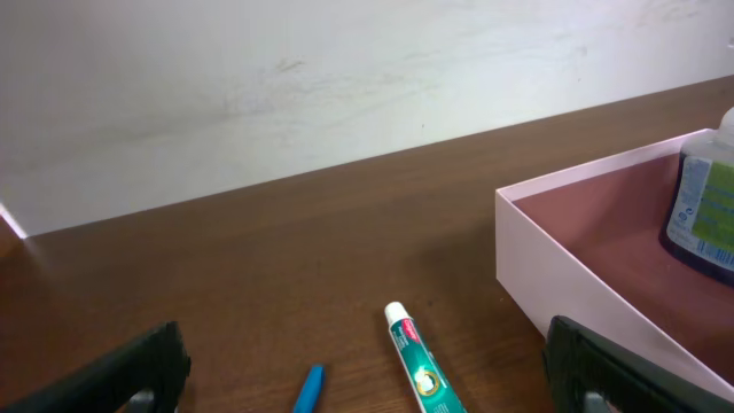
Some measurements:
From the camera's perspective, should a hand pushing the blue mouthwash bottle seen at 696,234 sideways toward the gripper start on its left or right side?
Right.
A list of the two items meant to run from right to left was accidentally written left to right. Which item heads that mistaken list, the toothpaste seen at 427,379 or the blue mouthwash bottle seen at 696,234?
The toothpaste.
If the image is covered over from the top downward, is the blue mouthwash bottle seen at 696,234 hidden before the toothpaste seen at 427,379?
Yes.
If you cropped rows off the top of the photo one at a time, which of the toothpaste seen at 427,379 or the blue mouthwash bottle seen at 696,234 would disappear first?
The blue mouthwash bottle.
